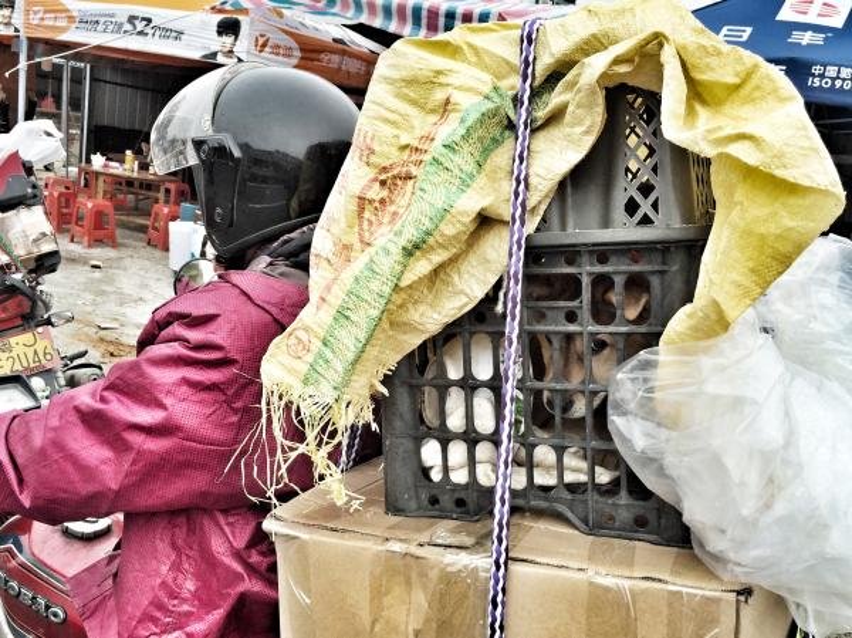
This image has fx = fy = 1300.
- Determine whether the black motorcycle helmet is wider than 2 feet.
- no
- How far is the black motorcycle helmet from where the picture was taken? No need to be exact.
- ~6 feet
